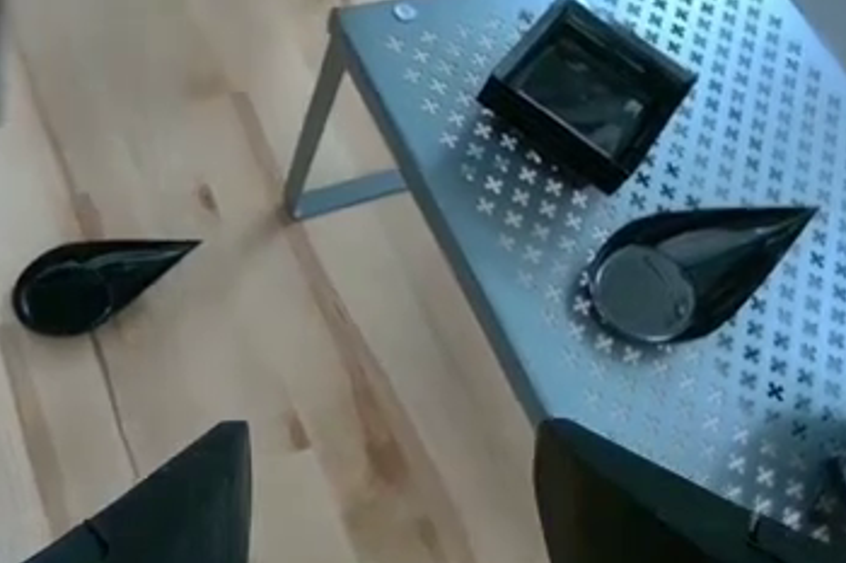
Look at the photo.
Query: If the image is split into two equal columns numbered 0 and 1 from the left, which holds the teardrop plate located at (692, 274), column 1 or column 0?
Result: Column 1
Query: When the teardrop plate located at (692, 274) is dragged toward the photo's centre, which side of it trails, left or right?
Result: Right
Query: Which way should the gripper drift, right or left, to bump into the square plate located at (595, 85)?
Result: Right
